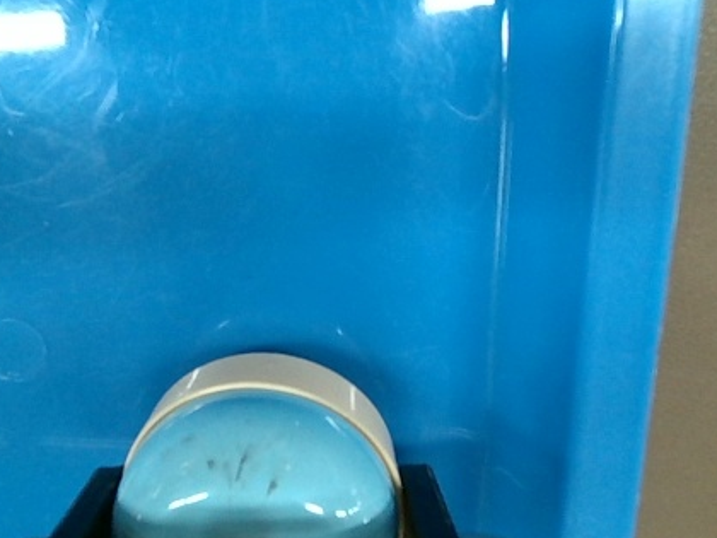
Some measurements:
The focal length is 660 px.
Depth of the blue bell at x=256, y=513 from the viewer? 0.120m from the camera.
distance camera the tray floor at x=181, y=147 Somewhere near 0.142m.
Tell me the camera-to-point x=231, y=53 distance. About 0.137m from the camera.
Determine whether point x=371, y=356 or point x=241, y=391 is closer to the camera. Should be point x=241, y=391.
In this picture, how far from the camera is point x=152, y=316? Maybe 0.154m.
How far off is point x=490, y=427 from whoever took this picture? Around 0.159m.
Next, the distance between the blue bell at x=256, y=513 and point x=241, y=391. About 0.024m apart.
